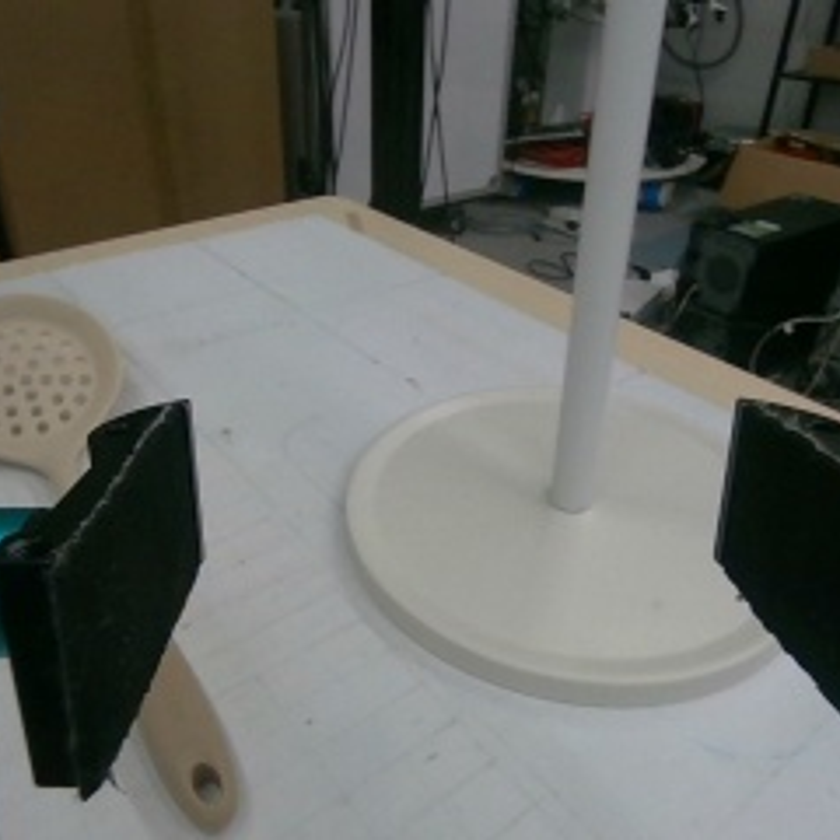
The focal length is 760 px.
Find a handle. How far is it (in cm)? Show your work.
Location: (187, 747)
Edges: (150, 758), (219, 724)
Size in the image = sqrt((219 - 150)^2 + (758 - 724)^2) = 77 px
Physical size ≈ 2.3 cm
Depth = focal length * physical size / size in the image = 760 * 2.3 / 77 = 22.7 cm
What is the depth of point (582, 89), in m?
3.438
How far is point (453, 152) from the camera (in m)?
2.880
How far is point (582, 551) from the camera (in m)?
0.323
